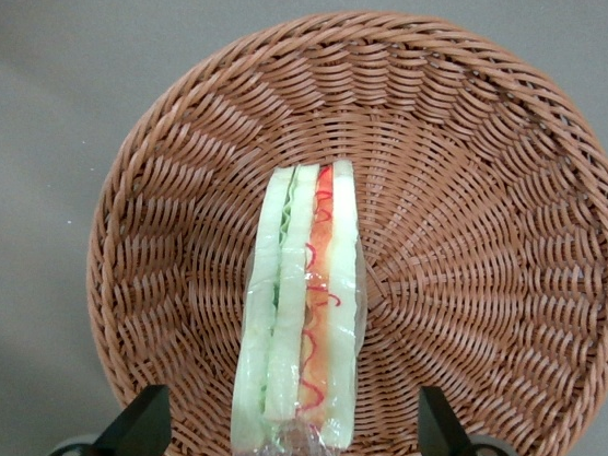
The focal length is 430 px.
Along its own axes, the gripper should go toward the basket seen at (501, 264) by 4.7 inches to the right and 1.2 inches up.
Only counting the approach direction, the sandwich is forward of the fingertip plane by 1.0 inches.
In the wrist camera image, the vertical offset of the sandwich from the gripper's pointing line is 1.1 inches up.
